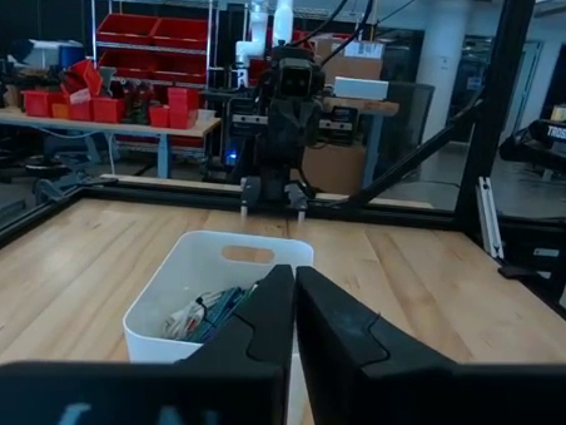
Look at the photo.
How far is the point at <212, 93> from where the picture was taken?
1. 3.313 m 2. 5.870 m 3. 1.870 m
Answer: 1. 3.313 m
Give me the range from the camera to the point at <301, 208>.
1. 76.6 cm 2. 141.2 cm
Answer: 1. 76.6 cm
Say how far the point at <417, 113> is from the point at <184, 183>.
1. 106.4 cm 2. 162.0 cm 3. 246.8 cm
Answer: 3. 246.8 cm
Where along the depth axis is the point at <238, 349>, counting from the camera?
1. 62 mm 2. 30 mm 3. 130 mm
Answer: 1. 62 mm
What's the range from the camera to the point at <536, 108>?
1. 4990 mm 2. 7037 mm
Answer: 1. 4990 mm
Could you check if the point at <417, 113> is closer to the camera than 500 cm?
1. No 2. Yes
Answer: 2. Yes
